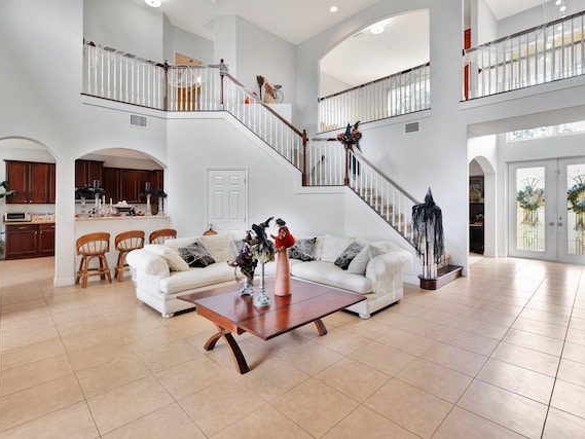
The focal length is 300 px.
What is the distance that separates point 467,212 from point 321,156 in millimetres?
3302

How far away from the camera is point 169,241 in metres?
4.79

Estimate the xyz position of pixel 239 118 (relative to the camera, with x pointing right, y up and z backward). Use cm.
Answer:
(-123, 231, -678)

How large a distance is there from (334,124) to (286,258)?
636cm

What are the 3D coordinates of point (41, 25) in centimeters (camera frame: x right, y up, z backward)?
(-430, 333, -507)

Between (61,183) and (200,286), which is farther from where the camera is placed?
(61,183)

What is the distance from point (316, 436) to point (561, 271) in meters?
6.96

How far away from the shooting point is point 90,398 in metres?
2.17

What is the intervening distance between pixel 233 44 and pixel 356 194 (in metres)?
5.32

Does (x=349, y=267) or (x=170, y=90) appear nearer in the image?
(x=349, y=267)

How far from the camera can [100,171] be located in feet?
28.0

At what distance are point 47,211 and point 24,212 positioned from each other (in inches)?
19.8

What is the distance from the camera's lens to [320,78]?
30.5 ft

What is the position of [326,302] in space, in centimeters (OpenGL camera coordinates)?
(32, -79, -282)

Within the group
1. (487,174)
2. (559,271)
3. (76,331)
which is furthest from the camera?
(487,174)

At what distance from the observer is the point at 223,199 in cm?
673

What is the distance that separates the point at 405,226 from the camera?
5606 mm

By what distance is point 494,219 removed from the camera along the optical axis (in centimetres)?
773

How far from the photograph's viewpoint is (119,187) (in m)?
8.99

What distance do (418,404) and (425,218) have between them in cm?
349

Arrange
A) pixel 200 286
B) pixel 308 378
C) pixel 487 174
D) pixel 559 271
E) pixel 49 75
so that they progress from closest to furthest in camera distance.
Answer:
pixel 308 378, pixel 200 286, pixel 49 75, pixel 559 271, pixel 487 174

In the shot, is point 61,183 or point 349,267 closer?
point 349,267

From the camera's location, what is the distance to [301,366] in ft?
8.55
